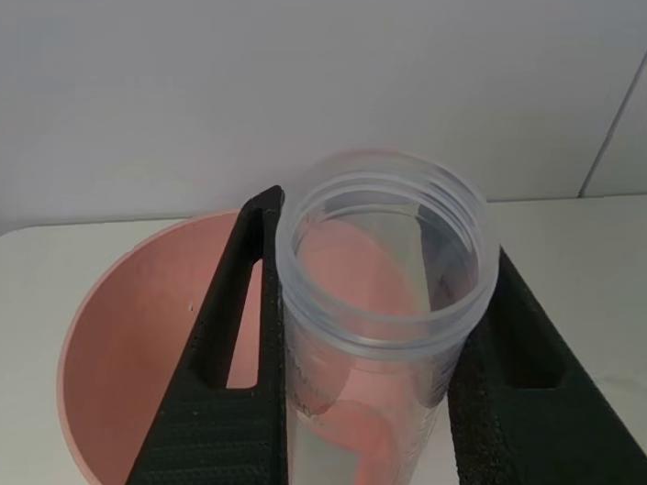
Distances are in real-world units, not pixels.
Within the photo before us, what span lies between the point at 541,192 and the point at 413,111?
0.12 metres

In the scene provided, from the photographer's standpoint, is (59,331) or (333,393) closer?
(333,393)

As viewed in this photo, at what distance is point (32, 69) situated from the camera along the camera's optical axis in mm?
286

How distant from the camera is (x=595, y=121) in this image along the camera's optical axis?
346 mm

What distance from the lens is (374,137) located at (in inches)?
13.44

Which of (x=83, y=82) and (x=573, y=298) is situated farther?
(x=573, y=298)

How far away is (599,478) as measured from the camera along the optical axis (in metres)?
0.07

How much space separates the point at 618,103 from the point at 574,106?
0.082ft

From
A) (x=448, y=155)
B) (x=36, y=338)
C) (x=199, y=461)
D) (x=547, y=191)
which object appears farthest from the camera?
(x=547, y=191)

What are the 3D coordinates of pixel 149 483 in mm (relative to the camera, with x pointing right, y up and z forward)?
(-20, -27, 66)

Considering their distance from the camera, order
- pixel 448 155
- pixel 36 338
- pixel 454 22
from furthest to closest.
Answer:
pixel 448 155 > pixel 36 338 > pixel 454 22

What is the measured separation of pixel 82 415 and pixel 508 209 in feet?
0.92

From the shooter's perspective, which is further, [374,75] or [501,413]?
[374,75]

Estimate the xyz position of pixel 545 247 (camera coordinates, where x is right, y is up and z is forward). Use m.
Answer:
(0.136, -0.003, 0.369)

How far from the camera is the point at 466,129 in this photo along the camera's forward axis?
1.124ft

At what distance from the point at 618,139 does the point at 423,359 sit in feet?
1.07

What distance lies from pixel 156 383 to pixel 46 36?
17.4 cm

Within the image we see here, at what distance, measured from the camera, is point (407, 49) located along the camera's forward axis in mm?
298

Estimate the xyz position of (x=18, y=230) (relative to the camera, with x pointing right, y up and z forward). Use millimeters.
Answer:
(-197, 8, 374)

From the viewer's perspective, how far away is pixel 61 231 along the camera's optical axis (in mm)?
374

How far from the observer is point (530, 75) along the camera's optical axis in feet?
1.04

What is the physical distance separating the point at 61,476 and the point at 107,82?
0.644 ft

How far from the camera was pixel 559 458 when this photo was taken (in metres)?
0.07
